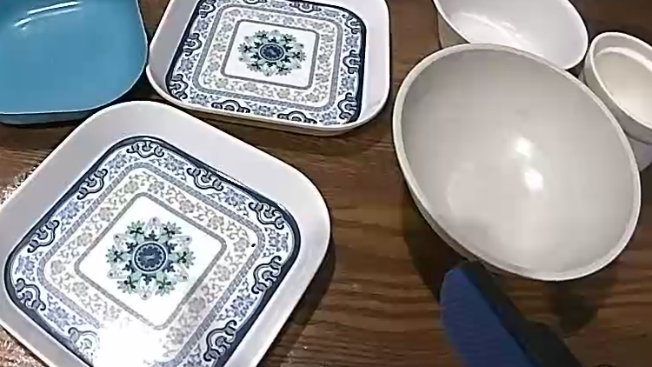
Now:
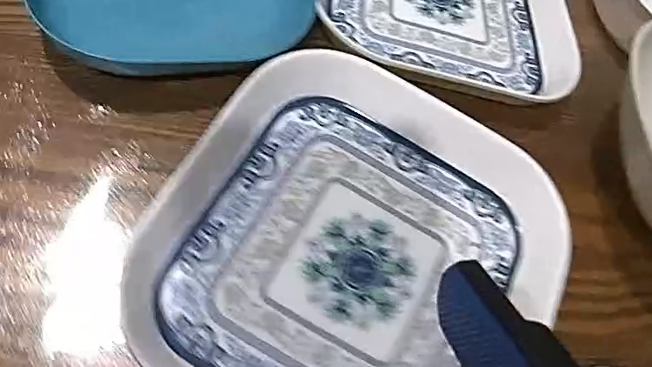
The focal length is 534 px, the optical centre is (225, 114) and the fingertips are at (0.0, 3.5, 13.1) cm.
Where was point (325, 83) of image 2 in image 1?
[145, 126]
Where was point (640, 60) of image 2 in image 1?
[414, 86]
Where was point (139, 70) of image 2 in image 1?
[22, 121]
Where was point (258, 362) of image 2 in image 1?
[65, 313]
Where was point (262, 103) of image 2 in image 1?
[92, 140]
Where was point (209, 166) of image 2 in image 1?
[48, 184]
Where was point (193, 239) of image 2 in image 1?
[37, 231]
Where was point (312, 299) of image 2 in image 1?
[110, 275]
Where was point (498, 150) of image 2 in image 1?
[278, 171]
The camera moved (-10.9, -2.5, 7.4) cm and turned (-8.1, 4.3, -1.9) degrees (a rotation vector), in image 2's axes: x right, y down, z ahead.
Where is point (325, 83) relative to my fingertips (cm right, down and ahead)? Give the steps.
Same point in image 1: (145, 126)
Lens distortion: small
Without the rotation = (145, 126) rotated by (8.1, -4.3, 1.9) degrees = (104, 46)
Parallax in x = 104 - 325 = -221 px
Pixels from centre = 104 - 225 = -121 px
Depth = (focal length · move right - pixels from centre · move ahead) / parallax = (534 · (-10.9) - (-121) · 7.4) / (-221) = (-5820.6 - (-895.4)) / (-221) = -4925.2 / (-221) = 22.3 cm
Right of the camera = (x - centre x) · depth / focal length = (325 - 225) · 22.3 / 534 = 4.2 cm
Down from the camera = (y - centre y) · depth / focal length = (83 - 114) · 22.3 / 534 = -1.3 cm
Offset = (right, down, depth) - fingertips = (4.2, -1.3, 22.3) - (0.0, 3.5, 13.1) = (4.2, -4.8, 9.2) cm
Between the fingers? no
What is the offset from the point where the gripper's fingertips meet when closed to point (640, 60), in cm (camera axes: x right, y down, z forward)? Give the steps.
Same point in image 1: (414, 86)
Lens distortion: too large to triangulate
Depth ≈ 19.7 cm
Right of the camera ≈ 19.7 cm
Down from the camera ≈ -2.6 cm
Offset = (right, down, depth) - fingertips = (19.7, -2.6, 19.7) - (0.0, 3.5, 13.1) = (19.7, -6.1, 6.6) cm
Between the fingers? no
